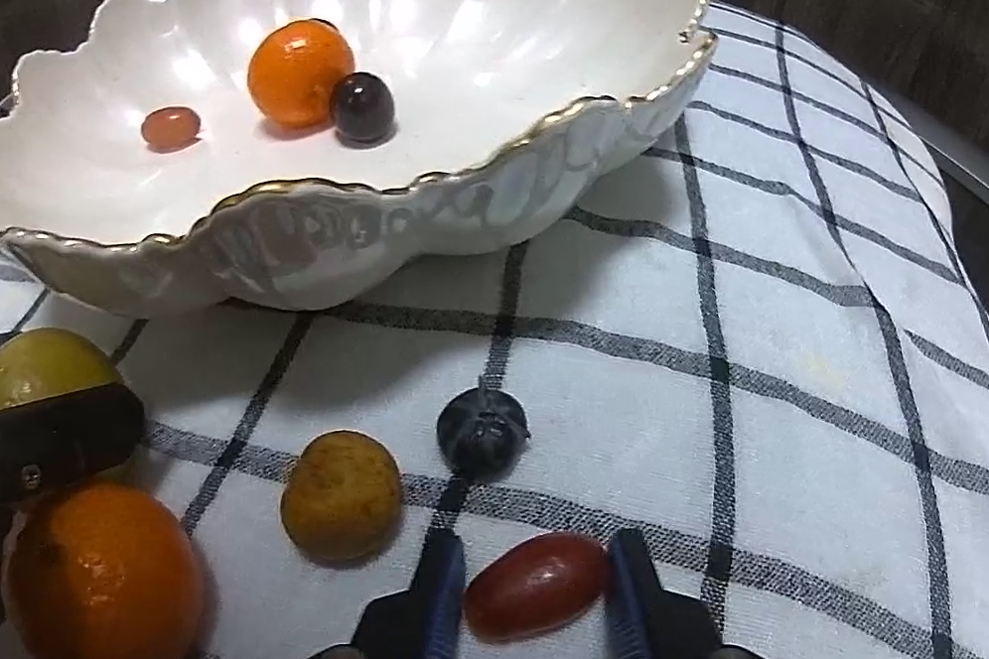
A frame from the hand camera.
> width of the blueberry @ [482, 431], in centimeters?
About 2.1 centimeters across.
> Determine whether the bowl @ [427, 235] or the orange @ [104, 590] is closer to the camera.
Going with the orange.
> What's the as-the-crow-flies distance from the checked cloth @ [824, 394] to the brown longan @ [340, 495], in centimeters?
Somewhere around 12.5 centimeters.
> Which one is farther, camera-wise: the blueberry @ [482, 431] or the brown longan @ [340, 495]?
The blueberry.
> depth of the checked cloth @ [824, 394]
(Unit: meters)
The camera is 0.154 meters from the checked cloth @ [824, 394].
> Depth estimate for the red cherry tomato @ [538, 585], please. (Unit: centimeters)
Its depth is about 11.2 centimeters.
